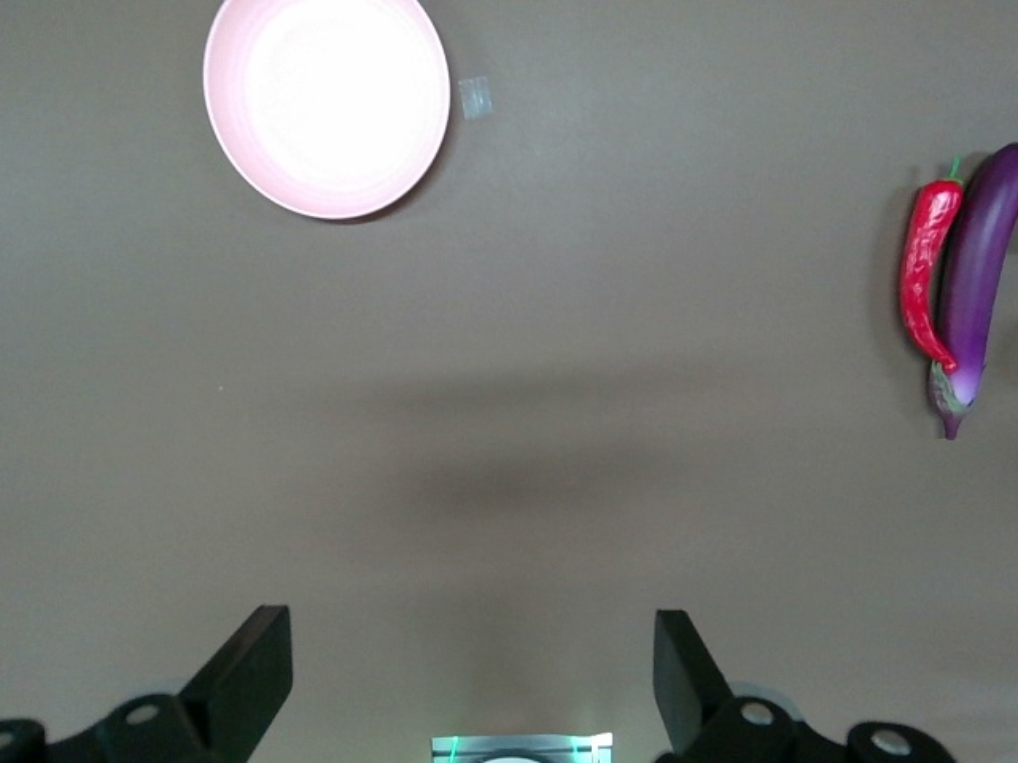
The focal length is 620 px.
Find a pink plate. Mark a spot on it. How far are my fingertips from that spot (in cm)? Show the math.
Where the fingertips would meet: pixel (475, 621), depth ≈ 16.4 cm
Pink plate: pixel (328, 104), depth ≈ 51.0 cm
Forward = object depth − fingertip depth = 51.0 − 16.4 = 34.6 cm
Right of the fingertips ≈ -14.4 cm
Down from the fingertips ≈ -29.9 cm
Straight-line distance = √(forward² + right² + down²) = √(34.6² + (-14.4)² + (-29.9)²) = 47.9 cm
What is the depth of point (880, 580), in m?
0.604
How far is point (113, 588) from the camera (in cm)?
63.0
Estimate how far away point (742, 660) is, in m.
0.628
